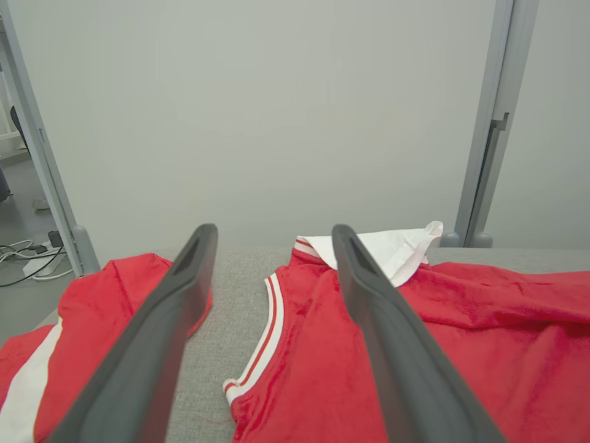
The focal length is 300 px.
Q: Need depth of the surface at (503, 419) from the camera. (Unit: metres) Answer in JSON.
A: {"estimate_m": 0.196}
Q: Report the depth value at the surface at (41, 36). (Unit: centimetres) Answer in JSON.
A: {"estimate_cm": 59.7}
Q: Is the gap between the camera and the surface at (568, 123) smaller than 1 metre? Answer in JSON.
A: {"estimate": true}
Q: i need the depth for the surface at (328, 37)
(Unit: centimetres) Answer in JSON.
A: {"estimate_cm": 55.3}
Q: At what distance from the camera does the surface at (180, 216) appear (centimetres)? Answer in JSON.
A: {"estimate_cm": 76.0}
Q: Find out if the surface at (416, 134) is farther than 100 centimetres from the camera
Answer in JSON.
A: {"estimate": false}
